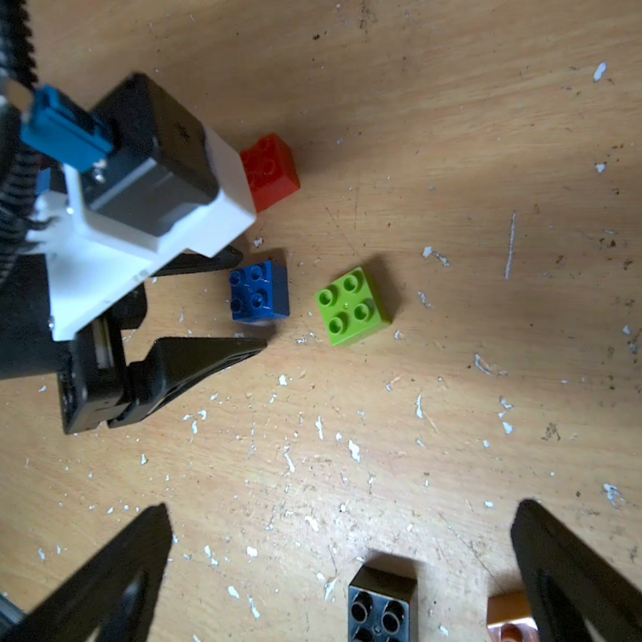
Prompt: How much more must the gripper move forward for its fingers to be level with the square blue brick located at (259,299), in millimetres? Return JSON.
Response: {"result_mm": 141}

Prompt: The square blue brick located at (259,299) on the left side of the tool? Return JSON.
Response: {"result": true}

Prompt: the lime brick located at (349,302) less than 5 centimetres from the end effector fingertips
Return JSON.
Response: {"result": false}

